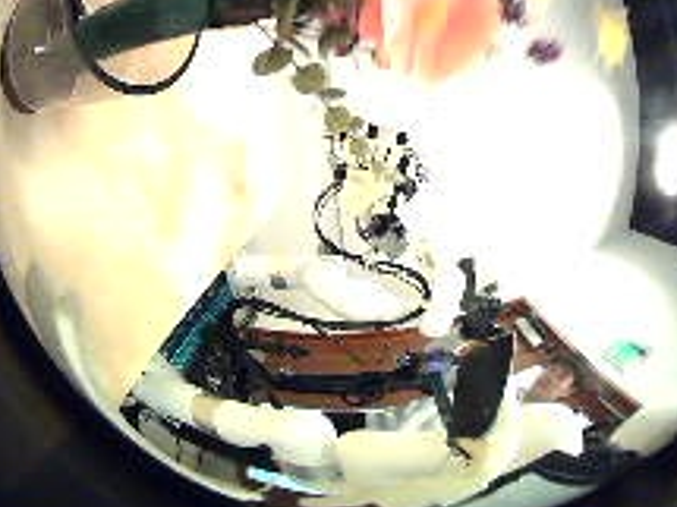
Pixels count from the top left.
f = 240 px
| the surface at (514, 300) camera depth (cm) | 171.3 |
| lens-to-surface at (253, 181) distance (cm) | 75.8 |
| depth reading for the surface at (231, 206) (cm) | 64.7 |
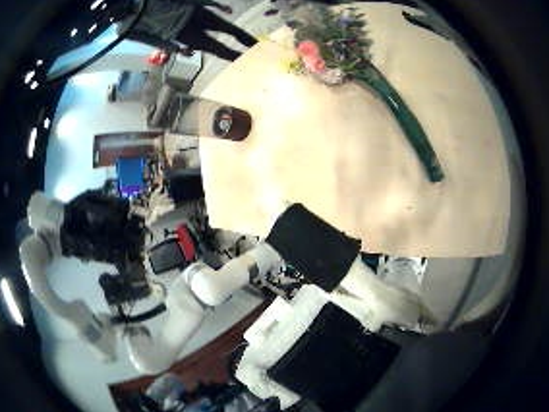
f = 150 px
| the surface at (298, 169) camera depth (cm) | 39.7 |
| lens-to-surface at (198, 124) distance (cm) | 32.9 |
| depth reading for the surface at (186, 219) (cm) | 235.5 |
